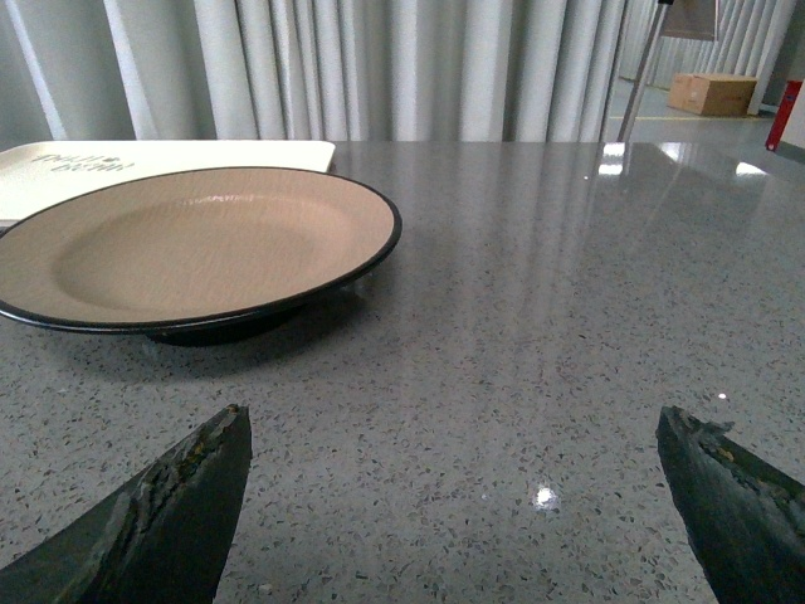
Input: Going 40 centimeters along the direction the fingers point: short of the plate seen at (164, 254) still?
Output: No.
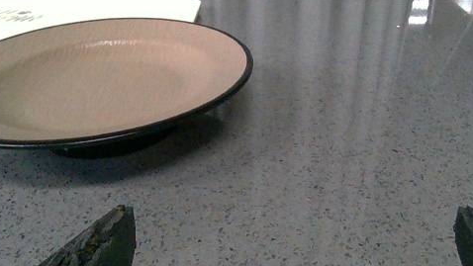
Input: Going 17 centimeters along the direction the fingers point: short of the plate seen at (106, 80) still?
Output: Yes.
